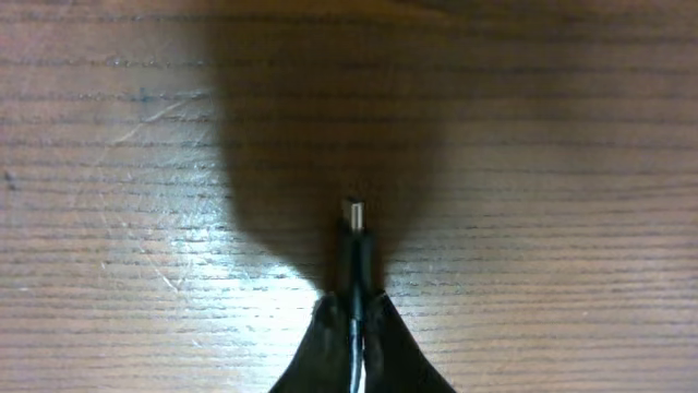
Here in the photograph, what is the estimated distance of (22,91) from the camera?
72mm

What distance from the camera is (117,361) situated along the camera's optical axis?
10.5 centimetres

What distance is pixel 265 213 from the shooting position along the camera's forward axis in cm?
8.7

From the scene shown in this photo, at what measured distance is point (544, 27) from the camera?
72 millimetres

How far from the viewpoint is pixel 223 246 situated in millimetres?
90

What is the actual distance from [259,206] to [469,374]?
88 mm

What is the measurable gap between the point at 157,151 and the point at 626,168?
0.11 metres

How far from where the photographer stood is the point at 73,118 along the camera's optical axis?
0.07m

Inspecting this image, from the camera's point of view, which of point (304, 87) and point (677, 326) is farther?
point (677, 326)

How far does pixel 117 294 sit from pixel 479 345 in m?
0.11

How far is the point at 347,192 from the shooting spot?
3.36 inches

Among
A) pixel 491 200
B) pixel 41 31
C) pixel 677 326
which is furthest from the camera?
pixel 677 326

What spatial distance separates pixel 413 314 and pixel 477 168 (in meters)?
0.05

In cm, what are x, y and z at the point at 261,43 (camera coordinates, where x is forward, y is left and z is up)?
(7.1, 1.7, 3.0)

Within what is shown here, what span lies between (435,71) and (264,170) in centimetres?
4.4

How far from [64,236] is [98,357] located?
0.137 feet

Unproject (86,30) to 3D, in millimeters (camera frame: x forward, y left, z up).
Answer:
(68, 50, 32)

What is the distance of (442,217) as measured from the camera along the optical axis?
90 millimetres

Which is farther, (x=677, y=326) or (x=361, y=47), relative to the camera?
(x=677, y=326)

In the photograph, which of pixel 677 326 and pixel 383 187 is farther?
pixel 677 326

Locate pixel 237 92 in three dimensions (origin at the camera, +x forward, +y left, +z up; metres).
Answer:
(0.074, 0.023, 0.022)

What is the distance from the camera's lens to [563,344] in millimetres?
111

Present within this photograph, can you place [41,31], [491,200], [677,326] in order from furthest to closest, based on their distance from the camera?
[677,326] > [491,200] > [41,31]
